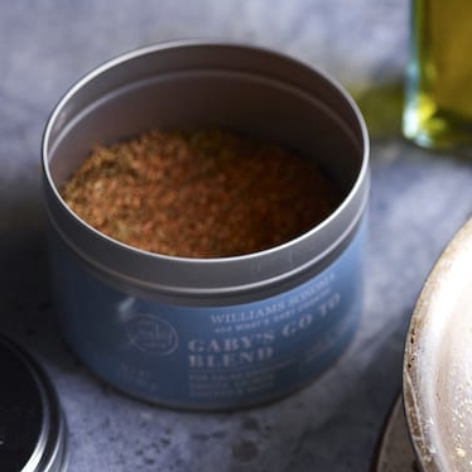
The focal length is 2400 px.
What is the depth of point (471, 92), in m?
0.737
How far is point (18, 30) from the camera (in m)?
0.775
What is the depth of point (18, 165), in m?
0.736
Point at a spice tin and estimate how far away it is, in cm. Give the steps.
Location: (210, 297)
Edges: (207, 409), (210, 44)
Size in the image = √((210 − 207)² + (409 − 44)²) = 365 px
Physical size ≈ 10.1 cm
Depth = focal length × physical size ÷ size in the image = 2400 × 10.1 ÷ 365 = 66.4 cm
